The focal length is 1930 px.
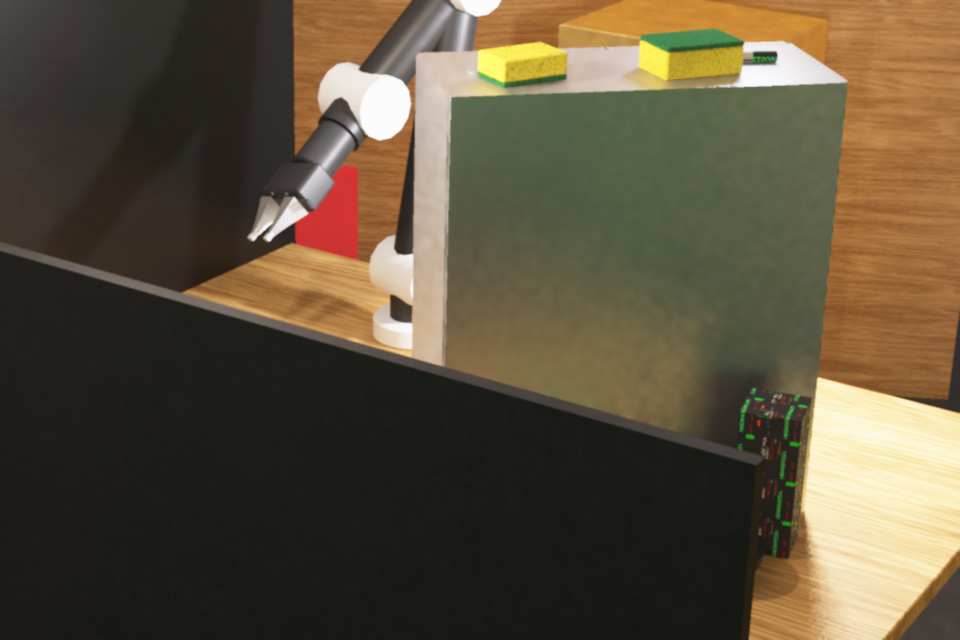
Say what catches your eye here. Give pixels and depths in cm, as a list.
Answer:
- box (786, 455): 234.1 cm
- sponge (691, 54): 227.4 cm

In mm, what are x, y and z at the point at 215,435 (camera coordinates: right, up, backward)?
(-282, -123, -2061)

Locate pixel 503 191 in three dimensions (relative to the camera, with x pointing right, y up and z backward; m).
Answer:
(0.027, 0.149, -2.244)

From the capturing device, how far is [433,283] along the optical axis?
2333 mm

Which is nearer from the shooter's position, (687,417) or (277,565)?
(277,565)

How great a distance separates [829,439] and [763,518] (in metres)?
0.37

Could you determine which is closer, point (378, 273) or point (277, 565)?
point (277, 565)

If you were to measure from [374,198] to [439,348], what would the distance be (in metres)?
2.75

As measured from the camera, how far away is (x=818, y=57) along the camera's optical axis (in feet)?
14.31

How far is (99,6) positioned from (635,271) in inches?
39.24

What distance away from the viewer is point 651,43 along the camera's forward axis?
7.517 ft

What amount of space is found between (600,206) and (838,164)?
299mm

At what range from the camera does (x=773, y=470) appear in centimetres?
235.4

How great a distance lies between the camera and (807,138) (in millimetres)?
2307

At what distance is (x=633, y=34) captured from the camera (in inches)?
164.68

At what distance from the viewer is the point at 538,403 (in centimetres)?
181.6

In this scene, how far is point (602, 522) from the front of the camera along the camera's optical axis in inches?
71.61

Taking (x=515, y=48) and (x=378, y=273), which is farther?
(x=378, y=273)
